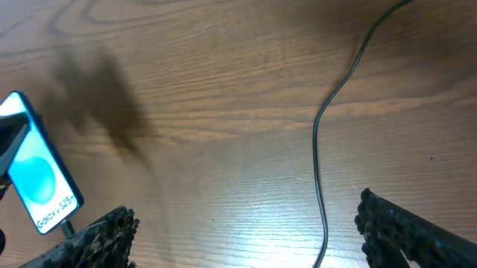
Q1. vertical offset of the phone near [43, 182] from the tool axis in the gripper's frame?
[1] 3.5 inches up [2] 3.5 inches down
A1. [2] 3.5 inches down

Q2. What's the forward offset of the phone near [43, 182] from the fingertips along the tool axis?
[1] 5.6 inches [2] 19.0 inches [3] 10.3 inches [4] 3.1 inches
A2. [1] 5.6 inches

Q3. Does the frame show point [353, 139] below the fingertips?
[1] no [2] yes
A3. [1] no

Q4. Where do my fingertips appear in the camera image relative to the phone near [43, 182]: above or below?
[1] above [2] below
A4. [2] below

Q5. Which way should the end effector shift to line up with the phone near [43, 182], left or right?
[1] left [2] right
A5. [1] left

